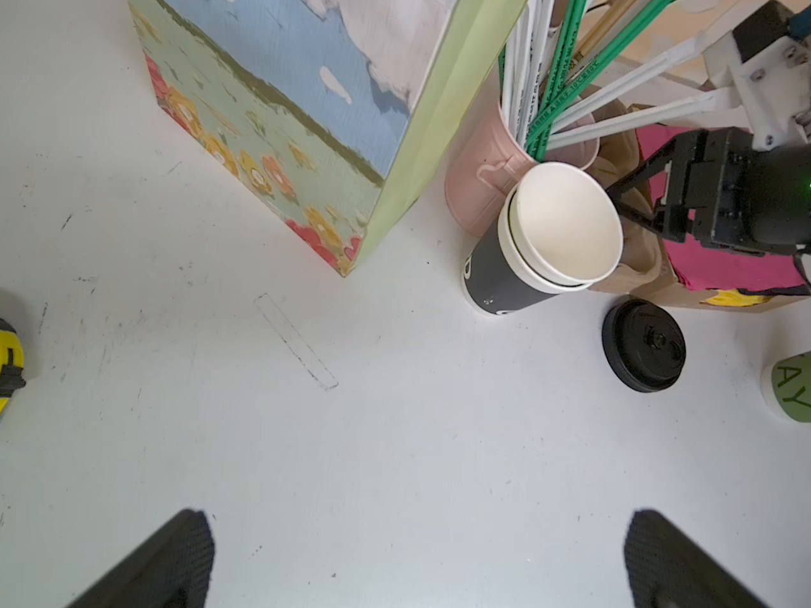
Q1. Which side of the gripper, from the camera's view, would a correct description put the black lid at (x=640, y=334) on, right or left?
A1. right

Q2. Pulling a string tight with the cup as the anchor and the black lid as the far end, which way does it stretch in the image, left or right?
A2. right

